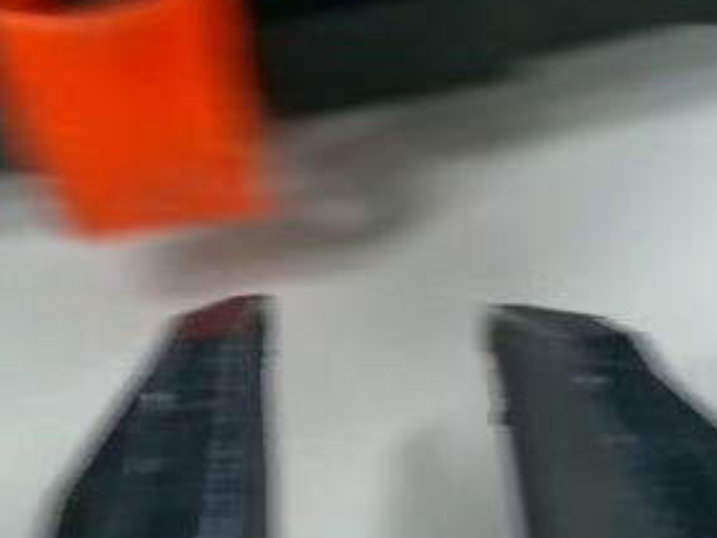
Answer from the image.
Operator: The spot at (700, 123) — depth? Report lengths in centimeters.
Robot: 14.1 centimeters.
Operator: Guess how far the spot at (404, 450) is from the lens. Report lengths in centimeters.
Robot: 11.4 centimeters.
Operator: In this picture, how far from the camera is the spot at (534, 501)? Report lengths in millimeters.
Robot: 101 millimeters.
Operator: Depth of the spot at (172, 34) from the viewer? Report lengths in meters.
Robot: 0.106 meters.
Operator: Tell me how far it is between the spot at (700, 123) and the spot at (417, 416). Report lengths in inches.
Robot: 2.4 inches.
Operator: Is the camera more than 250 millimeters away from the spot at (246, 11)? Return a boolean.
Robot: False
